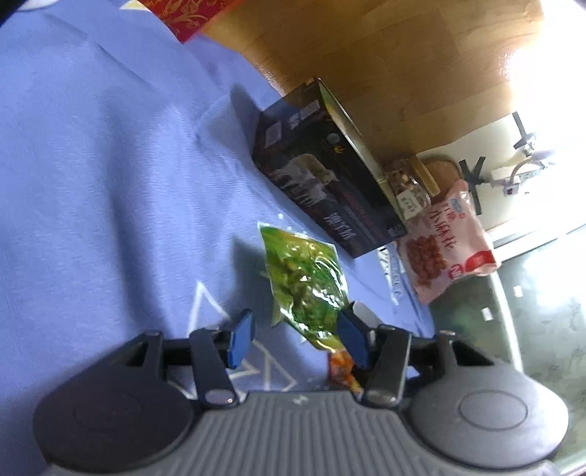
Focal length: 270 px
<question>More than 200 mm between the camera and the bench seen at (110, 183)?
A) Yes
B) No</question>
<answer>B</answer>
<question>So how far away from us is pixel (311, 285) in this picture?
A) 153 mm
B) 78 mm</question>
<answer>A</answer>
<question>Tell me how far into the scene pixel (408, 247) sits, measured from the camera.
A) 399 mm
B) 568 mm
C) 281 mm</question>
<answer>B</answer>
